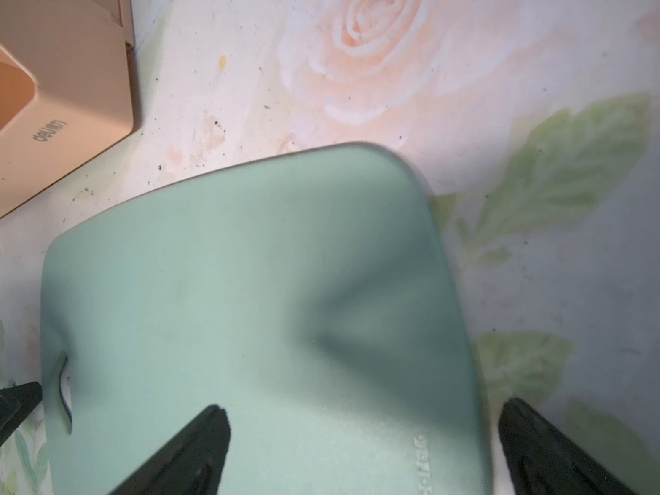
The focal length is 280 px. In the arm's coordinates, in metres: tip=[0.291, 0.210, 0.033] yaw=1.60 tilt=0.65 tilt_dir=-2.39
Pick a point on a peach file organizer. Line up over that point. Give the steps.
Peach file organizer: at (38, 81)
Spot straight below the gripper: (377, 379)
Offset right in the image ≈ -0.166 m
Offset up in the image ≈ 0.129 m
Image right, in the arm's axes = (cos(yaw), sin(yaw)) = (cos(1.60), sin(1.60)) = (-0.029, 1.000)
Image up, in the arm's axes = (-sin(yaw), cos(yaw)) = (-1.000, -0.029)
Move = offset right × image right + offset up × image up = -0.166 × (-0.029, 1.000) + 0.129 × (-1.000, -0.029) = (-0.124, -0.170) m
Target = tip + move = (0.291, 0.210) + (-0.124, -0.170) = (0.167, 0.040) m
Distance to move = √((-0.124)² + (-0.170)²) = 0.210 m
Already lined up (within 0.02 m)? 0.210 ≥ 0.02, so no
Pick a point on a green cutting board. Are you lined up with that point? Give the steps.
Green cutting board: at (258, 291)
Spot straight below the gripper: (377, 379)
Offset right in the image ≈ -0.062 m
Offset up in the image ≈ 0.029 m
Image right, in the arm's axes = (cos(yaw), sin(yaw)) = (cos(1.60), sin(1.60)) = (-0.029, 1.000)
Image up, in the arm's axes = (-sin(yaw), cos(yaw)) = (-1.000, -0.029)
Move = offset right × image right + offset up × image up = -0.062 × (-0.029, 1.000) + 0.029 × (-1.000, -0.029) = (-0.027, -0.063) m
Target = tip + move = (0.291, 0.210) + (-0.027, -0.063) = (0.264, 0.147) m
Distance to move = √((-0.027)² + (-0.063)²) = 0.069 m
Lined up (within 0.02 m)? 0.069 ≥ 0.02, so no
